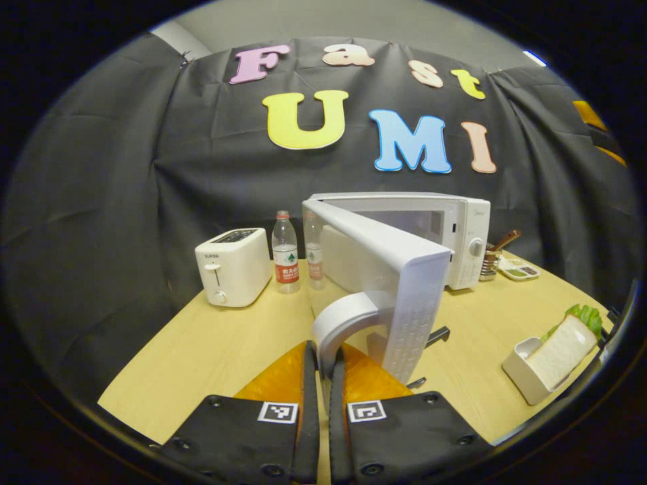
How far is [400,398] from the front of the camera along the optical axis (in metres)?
0.06

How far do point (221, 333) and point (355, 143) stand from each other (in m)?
0.83

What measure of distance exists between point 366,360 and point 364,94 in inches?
39.38

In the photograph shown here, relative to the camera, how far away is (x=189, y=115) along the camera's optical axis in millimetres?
667

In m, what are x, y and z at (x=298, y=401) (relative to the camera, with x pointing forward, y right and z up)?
(0.069, -0.010, -0.078)

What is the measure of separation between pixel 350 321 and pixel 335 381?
0.127 ft

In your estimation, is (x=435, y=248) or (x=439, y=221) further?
(x=439, y=221)

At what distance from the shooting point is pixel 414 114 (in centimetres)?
72.4

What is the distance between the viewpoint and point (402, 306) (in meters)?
0.10

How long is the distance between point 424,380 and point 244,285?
452 millimetres

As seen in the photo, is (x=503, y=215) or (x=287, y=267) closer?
(x=287, y=267)

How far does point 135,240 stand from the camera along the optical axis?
0.60m

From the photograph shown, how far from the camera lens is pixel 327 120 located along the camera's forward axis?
2.385 ft

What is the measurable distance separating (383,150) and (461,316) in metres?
0.72

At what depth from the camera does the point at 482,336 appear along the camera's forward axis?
0.30 meters

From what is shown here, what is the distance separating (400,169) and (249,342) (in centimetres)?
83.5

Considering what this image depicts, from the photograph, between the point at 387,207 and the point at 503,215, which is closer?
the point at 387,207

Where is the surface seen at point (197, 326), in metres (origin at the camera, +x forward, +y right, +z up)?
(0.413, -0.298, -0.225)

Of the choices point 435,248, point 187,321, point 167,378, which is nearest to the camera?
point 435,248

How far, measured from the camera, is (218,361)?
0.30 m

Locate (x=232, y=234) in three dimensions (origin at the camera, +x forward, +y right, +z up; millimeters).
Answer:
(598, -268, 27)

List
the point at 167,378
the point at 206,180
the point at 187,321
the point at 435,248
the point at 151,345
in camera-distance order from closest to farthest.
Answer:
the point at 435,248 → the point at 167,378 → the point at 151,345 → the point at 187,321 → the point at 206,180

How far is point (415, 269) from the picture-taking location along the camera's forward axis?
0.09 metres
